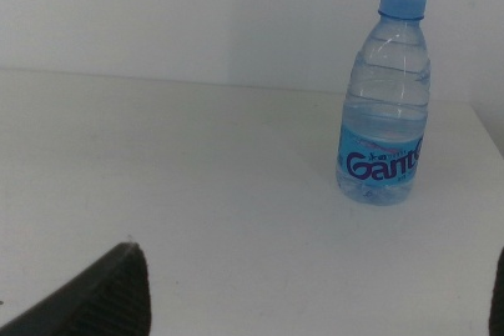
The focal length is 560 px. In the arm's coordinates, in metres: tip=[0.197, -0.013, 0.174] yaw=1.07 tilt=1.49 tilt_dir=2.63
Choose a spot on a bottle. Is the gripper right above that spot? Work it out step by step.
Bottle: at (384, 98)
Spot straight below the gripper: below the image
Error right in the image ≈ 0.064 m
Error up in the image ≈ 0.288 m
Image right, in the arm's axes = (cos(yaw), sin(yaw)) = (cos(1.07), sin(1.07)) = (0.480, 0.877)
Image up, in the arm's axes = (-sin(yaw), cos(yaw)) = (-0.877, 0.480)
Move = error right × image right + error up × image up = 0.064 × (0.480, 0.877) + 0.288 × (-0.877, 0.480) = (-0.222, 0.194) m
New position = tip + move = (0.197, -0.013) + (-0.222, 0.194) = (-0.025, 0.181) m
Distance to move = √((-0.222)² + 0.194²) = 0.295 m
Lined up (within 0.02 m)? 0.295 ≥ 0.02, so no
